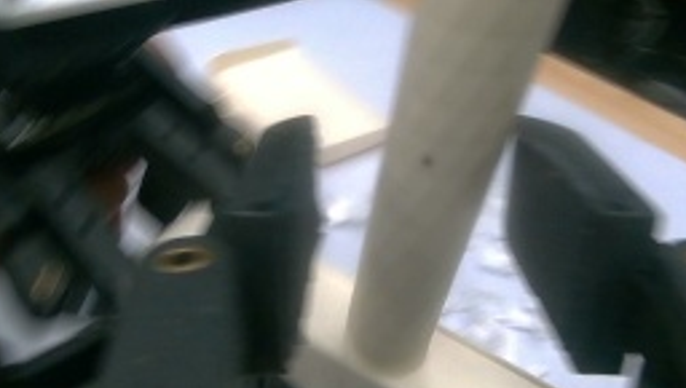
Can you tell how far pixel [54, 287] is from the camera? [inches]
5.7 inches
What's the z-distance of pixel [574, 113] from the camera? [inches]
18.3 inches
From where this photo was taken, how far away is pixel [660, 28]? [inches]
63.7 inches
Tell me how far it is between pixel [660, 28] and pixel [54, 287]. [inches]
72.7 inches
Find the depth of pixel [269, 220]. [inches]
3.0 inches
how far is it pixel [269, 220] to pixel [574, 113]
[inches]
17.4 inches
